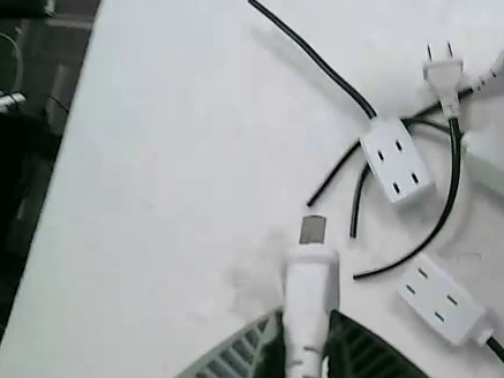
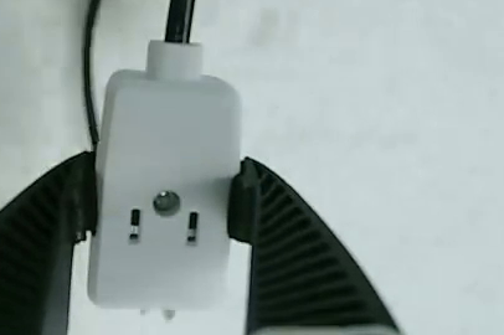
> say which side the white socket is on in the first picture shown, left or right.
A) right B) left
A)
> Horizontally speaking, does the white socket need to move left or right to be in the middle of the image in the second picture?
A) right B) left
A)
